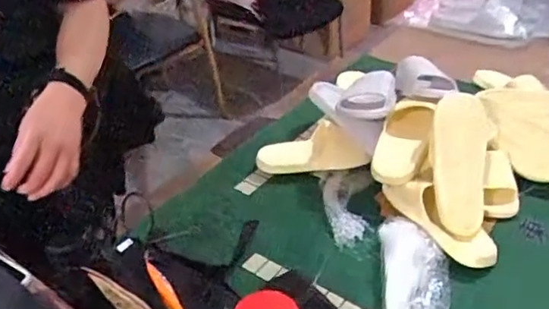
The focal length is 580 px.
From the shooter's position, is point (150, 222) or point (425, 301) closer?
point (425, 301)

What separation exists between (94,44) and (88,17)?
0.164 ft

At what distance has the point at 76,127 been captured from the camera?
0.808 m

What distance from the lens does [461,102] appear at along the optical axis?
1072 mm

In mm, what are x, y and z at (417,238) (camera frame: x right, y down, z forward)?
(242, 143, 976)

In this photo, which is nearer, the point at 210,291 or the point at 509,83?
the point at 210,291

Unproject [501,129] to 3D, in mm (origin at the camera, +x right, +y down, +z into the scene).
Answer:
(441, -48, 1118)

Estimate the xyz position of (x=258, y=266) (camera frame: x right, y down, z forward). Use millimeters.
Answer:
(-26, 192, 995)

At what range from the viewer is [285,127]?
1.280 metres

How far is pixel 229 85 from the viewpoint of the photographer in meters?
2.845

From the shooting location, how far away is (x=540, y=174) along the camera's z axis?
108.4 cm

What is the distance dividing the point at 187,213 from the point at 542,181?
0.672 meters

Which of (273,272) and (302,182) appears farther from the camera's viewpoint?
(302,182)

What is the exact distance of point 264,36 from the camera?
9.553ft

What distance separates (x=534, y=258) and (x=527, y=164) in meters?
0.185

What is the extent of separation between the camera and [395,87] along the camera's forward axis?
121.6 cm

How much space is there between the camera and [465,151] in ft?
3.507

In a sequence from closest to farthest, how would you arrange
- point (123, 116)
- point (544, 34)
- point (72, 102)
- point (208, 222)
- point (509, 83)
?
point (72, 102)
point (208, 222)
point (509, 83)
point (544, 34)
point (123, 116)

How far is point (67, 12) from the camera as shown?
97.0 centimetres

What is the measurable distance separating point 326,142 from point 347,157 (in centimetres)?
5.3

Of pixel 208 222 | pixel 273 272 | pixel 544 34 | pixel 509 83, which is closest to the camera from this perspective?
pixel 273 272

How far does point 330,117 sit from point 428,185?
0.921ft

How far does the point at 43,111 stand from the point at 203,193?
417 mm
